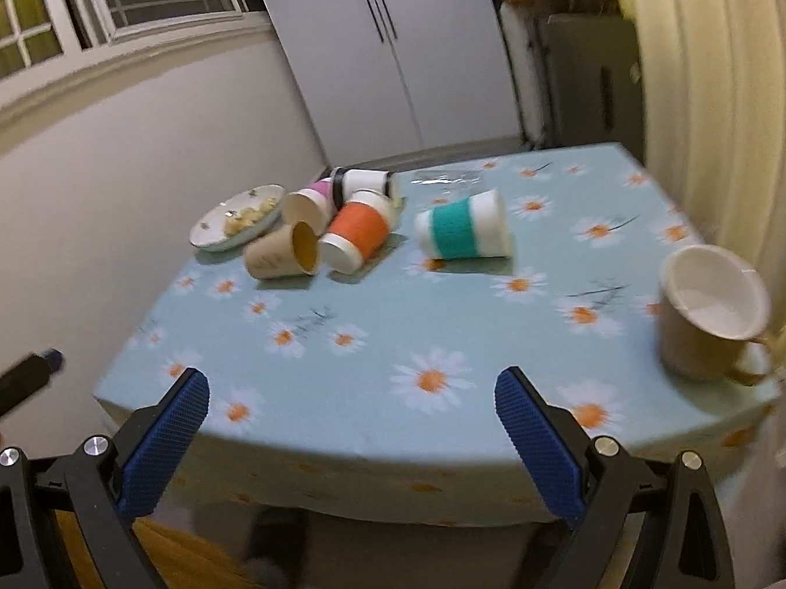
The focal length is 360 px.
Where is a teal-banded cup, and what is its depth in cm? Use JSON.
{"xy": [471, 227], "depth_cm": 33.6}
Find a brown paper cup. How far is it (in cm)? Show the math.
Pixel: (287, 251)
Endpoints: (278, 230), (283, 276)
Apparent span = sqrt((283 - 278)^2 + (276 - 230)^2) = 46 px
True span ≈ 5.8 cm
Distance = focal length * true span / apparent span = 360 * 5.8 / 46 = 45.4 cm
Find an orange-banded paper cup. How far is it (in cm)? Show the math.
Pixel: (368, 217)
Endpoints: (331, 267), (385, 195)
Apparent span = sqrt((385 - 331)^2 + (267 - 195)^2) = 90 px
True span ≈ 11.0 cm
Distance = focal length * true span / apparent span = 360 * 11.0 / 90 = 44.0 cm
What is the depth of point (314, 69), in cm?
150.4
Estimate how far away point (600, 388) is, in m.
0.209
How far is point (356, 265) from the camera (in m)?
0.412
